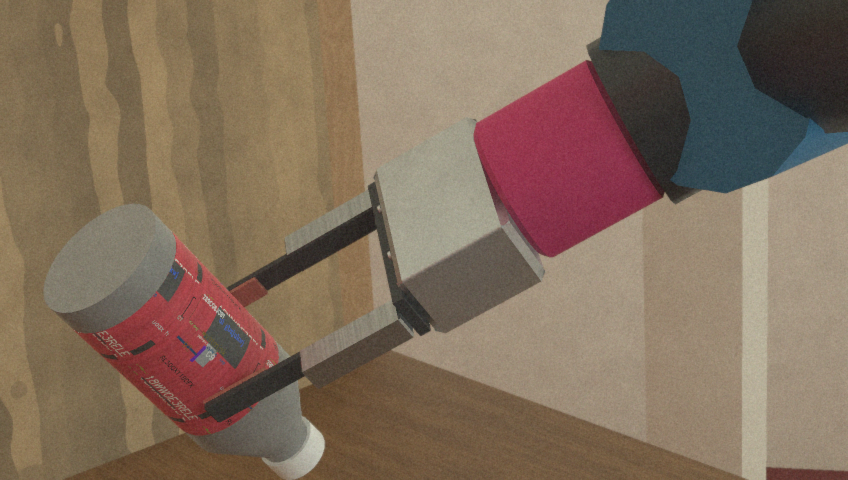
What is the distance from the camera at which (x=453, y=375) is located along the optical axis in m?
1.423

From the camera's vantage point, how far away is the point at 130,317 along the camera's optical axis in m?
0.638

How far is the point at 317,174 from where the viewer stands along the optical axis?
1382 mm

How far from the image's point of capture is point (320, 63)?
136.0 centimetres

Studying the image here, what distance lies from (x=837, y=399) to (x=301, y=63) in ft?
6.659

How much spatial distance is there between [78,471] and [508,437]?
14.56 inches

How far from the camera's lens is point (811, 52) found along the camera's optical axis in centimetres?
53.6

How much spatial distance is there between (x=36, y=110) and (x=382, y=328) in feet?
2.059

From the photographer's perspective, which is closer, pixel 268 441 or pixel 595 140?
pixel 595 140

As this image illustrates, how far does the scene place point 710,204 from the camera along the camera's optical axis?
55.34 inches

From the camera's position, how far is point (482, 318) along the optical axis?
3.193 meters

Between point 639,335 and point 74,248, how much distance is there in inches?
99.81

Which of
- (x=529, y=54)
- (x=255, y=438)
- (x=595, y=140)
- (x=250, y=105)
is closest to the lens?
(x=595, y=140)

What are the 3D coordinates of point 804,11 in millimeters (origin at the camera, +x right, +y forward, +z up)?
(138, 536, 83)

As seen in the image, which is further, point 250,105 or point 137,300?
point 250,105

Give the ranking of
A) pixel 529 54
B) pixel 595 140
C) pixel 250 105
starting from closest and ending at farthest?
pixel 595 140 < pixel 250 105 < pixel 529 54

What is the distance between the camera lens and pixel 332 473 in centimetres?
123.7

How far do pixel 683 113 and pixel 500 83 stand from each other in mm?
2431

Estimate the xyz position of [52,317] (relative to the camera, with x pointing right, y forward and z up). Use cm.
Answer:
(-30.7, 122.2, -6.4)

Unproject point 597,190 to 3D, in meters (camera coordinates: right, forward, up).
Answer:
(0.074, 0.629, 0.021)

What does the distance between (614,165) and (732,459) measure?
90.4 cm

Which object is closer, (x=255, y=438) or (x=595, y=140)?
(x=595, y=140)

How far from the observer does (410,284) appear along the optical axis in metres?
0.635
